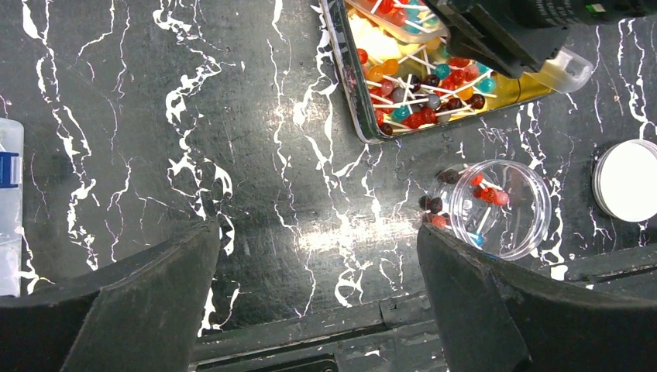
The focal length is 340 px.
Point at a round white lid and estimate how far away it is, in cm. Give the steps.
Position in the image: (628, 168)
Edges: (627, 142), (627, 221)
Span in pixels = 221 - 142 = 79 px
True span ≈ 8.3 cm
Distance from the camera = focal length × true span / span in pixels = 340 × 8.3 / 79 = 35.7 cm
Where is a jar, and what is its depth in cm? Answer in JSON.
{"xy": [491, 195], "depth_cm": 31.5}
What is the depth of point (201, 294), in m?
0.129
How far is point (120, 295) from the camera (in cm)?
7.7
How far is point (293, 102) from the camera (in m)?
0.299
